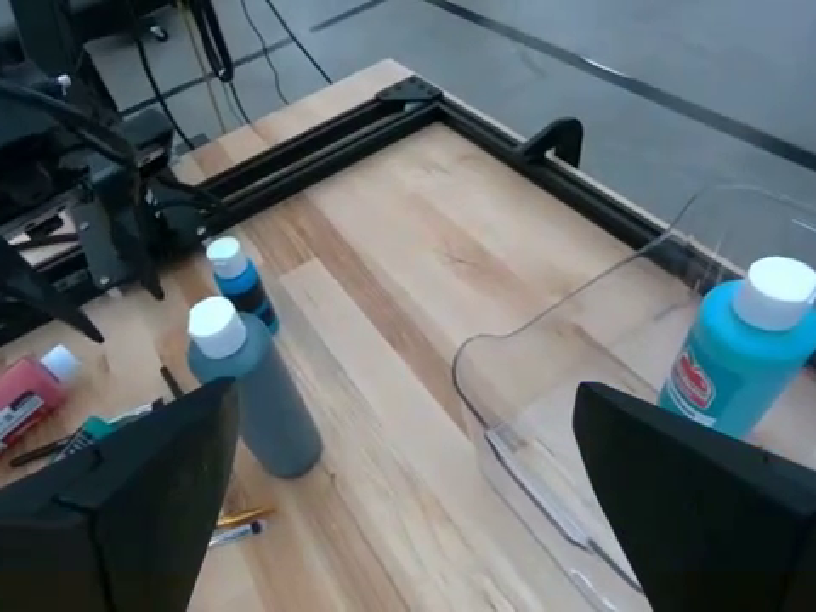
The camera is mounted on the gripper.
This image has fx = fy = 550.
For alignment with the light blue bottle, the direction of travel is right.
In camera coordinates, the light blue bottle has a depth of 25.8 cm.
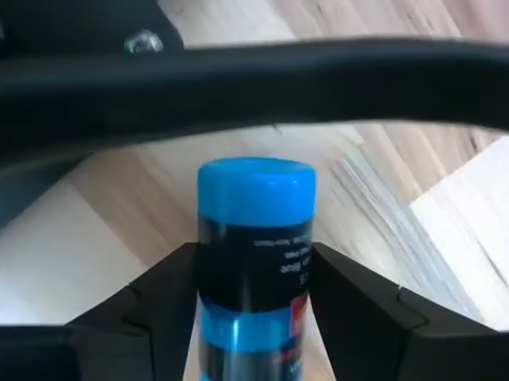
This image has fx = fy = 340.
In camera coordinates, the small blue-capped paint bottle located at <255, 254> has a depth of 8.7 cm.
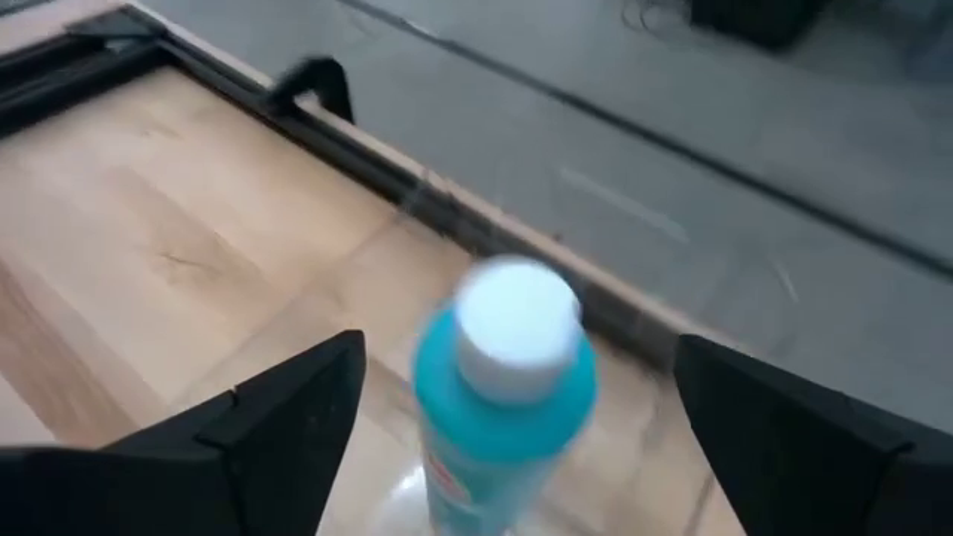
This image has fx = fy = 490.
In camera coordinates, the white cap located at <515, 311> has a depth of 10.6 cm.
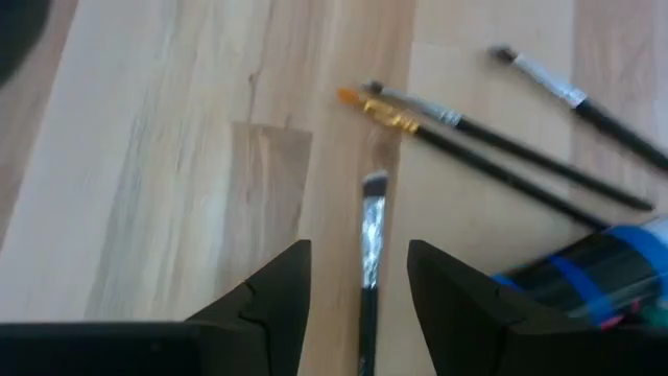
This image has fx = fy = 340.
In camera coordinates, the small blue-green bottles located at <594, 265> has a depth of 13.4 cm.
